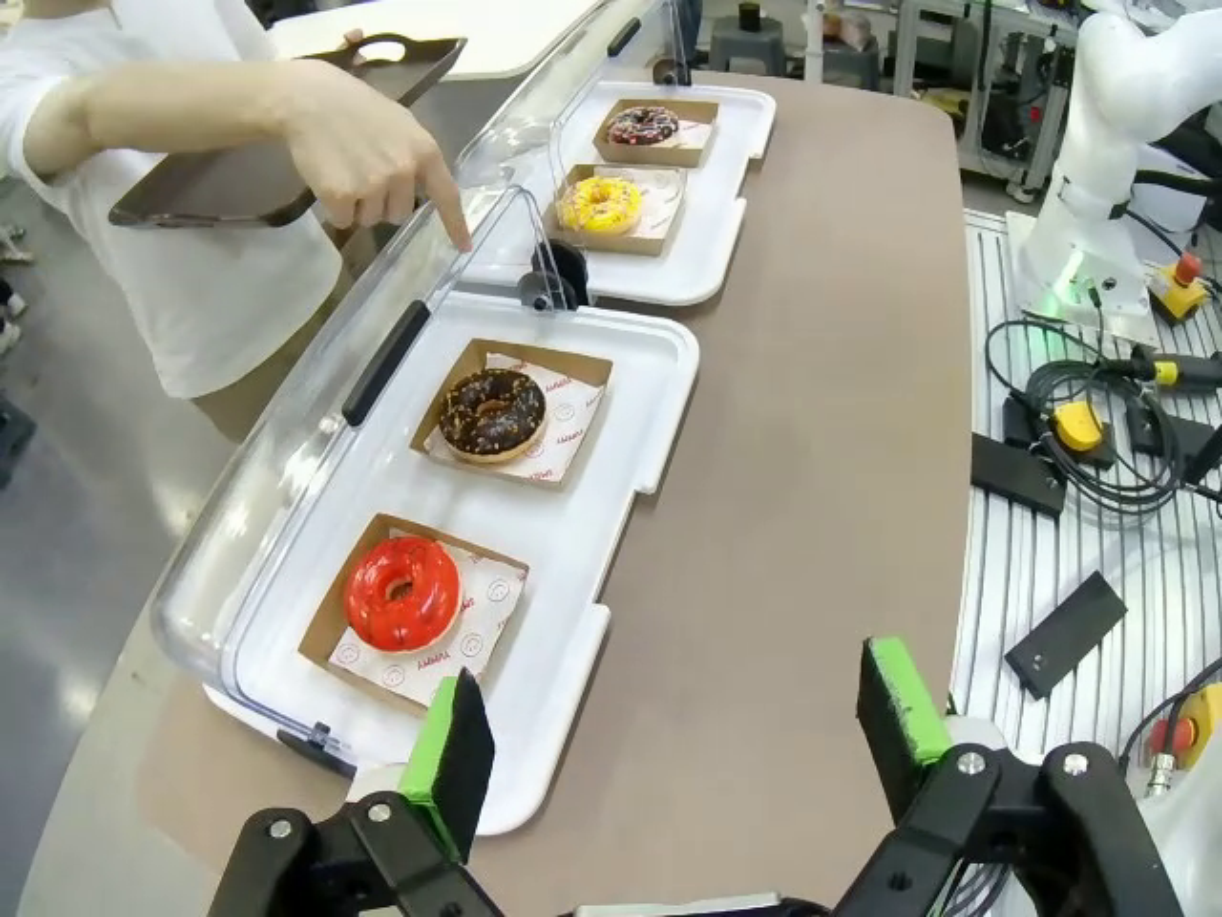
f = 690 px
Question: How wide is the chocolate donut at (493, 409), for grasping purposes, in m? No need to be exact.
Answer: Roughly 0.09 m.

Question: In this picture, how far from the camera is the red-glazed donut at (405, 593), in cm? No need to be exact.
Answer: Roughly 50 cm.

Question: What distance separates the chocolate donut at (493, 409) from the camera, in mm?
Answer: Roughly 586 mm.

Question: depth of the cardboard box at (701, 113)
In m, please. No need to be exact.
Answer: Roughly 0.84 m.

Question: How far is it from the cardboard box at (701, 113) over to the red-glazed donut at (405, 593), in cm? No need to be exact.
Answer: Roughly 72 cm.

